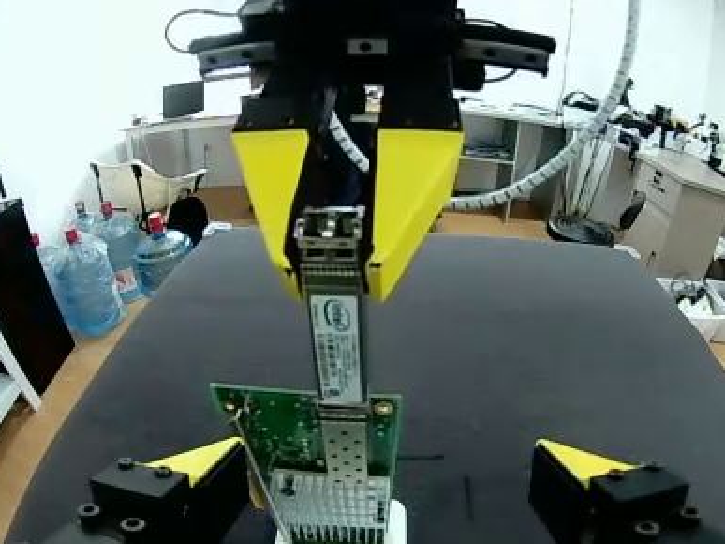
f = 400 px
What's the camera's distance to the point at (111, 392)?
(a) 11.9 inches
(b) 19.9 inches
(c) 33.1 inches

a

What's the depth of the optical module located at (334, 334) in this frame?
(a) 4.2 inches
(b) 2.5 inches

a

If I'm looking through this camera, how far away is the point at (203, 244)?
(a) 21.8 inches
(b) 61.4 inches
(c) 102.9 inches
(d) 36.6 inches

a

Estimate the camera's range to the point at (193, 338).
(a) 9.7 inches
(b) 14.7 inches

b

